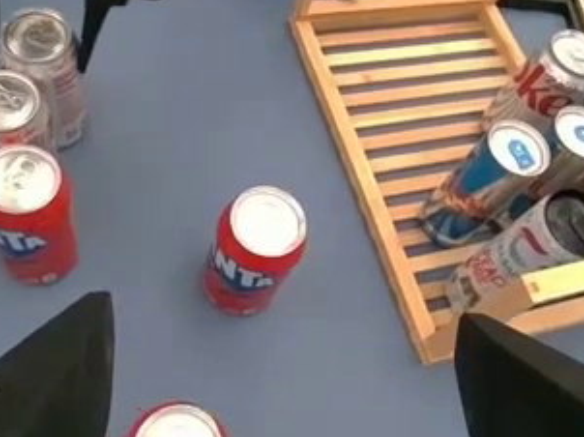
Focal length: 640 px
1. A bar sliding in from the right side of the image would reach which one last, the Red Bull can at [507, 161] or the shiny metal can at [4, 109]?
The shiny metal can.
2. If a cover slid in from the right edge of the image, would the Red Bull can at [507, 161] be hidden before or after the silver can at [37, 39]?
Before.
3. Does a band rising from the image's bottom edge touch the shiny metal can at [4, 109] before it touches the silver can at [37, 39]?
Yes.
